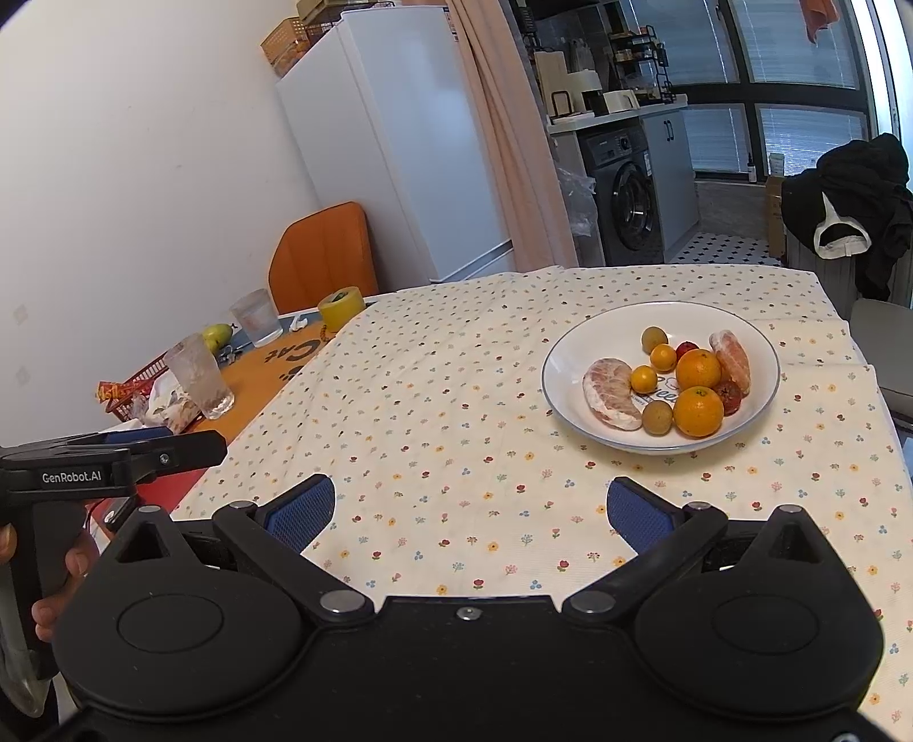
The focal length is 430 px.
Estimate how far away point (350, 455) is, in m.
0.413
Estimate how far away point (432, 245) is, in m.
1.174
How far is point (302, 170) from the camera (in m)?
1.344
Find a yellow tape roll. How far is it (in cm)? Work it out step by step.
Location: (343, 302)
Edges: (324, 320), (360, 293)
Apparent span = sqrt((360 - 324)^2 + (320 - 293)^2) = 45 px
True span: about 7.9 cm
Depth = focal length * true span / apparent span = 430 * 7.9 / 45 = 75.5 cm
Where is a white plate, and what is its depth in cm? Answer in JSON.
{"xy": [610, 333], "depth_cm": 41.0}
